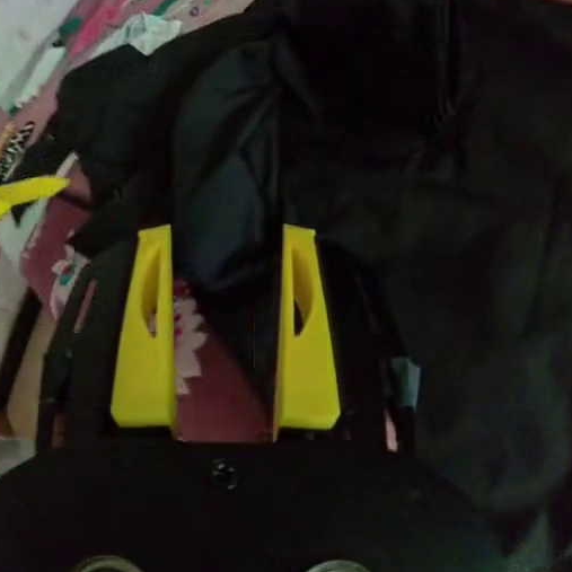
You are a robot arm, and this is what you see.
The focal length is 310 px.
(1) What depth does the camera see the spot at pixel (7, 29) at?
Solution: 32.2 in.
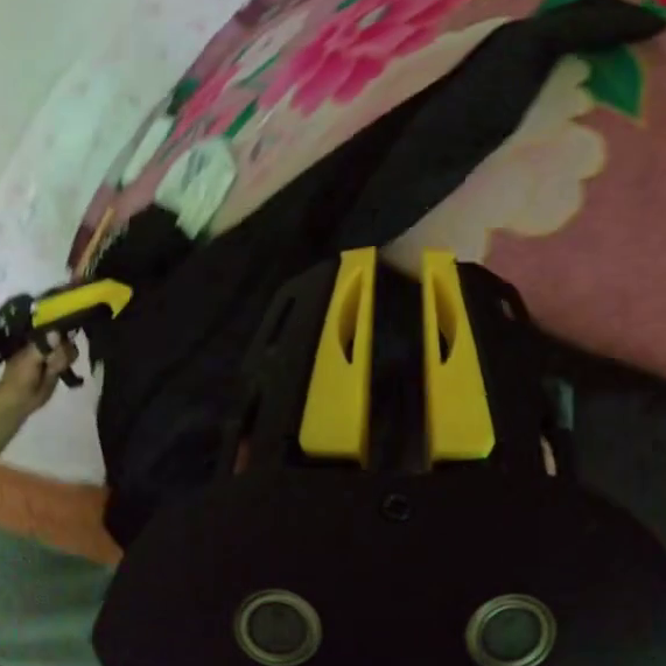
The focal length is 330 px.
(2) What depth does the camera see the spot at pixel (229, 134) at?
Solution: 28.4 in.
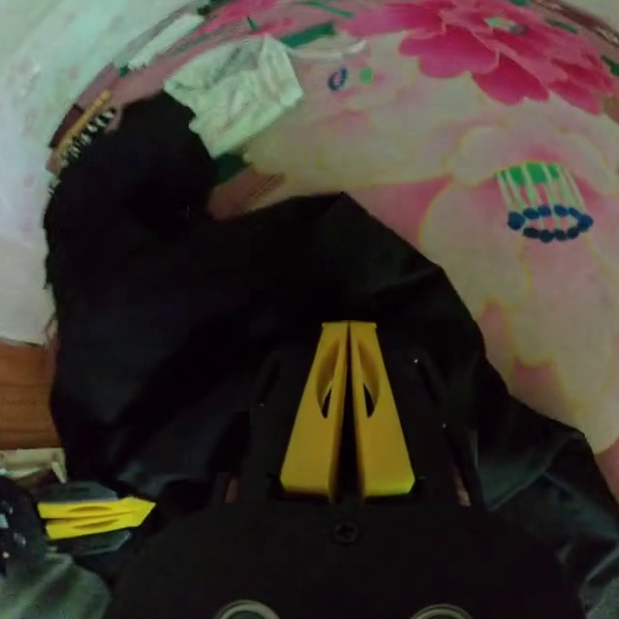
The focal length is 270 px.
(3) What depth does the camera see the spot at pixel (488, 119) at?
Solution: 8.7 in.
